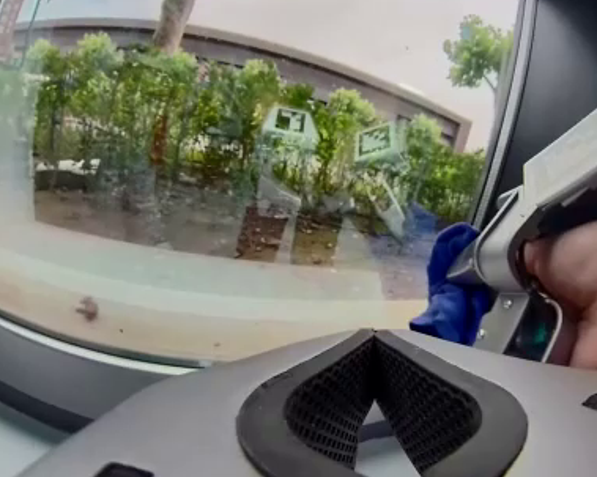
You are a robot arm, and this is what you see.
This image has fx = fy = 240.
Prompt: How far does the spot at pixel 426,380 lie from the point of view of this shot (centimetres)?
Response: 6.6

Prompt: whether the spot at pixel 289,411 is farther from the viewer than the spot at pixel 394,378
Response: Nope.

Prompt: How far is the spot at pixel 315,406 to the spot at pixel 426,380 (centimetres)?
Response: 3.8

Prompt: How far is the spot at pixel 408,403 from me, looking through this camera (centimetres)?
Response: 7.7

Prompt: Say the depth of the spot at pixel 559,202. Give it in centimetres.
Response: 6.0

Prompt: Find the distance between the spot at pixel 320,399 and the camera. Give it in centimetres.
Response: 7.5

Prompt: need distance the spot at pixel 289,411 to the spot at pixel 394,378
Give it in centimetres.
Response: 5.0

Prompt: Quick one: depth of the spot at pixel 315,406 (centimetres)?
Response: 7.3

